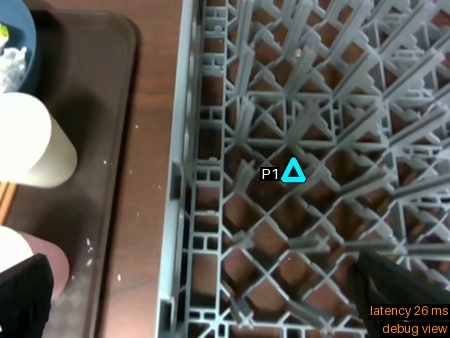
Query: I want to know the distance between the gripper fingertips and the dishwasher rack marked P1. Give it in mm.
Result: 248 millimeters
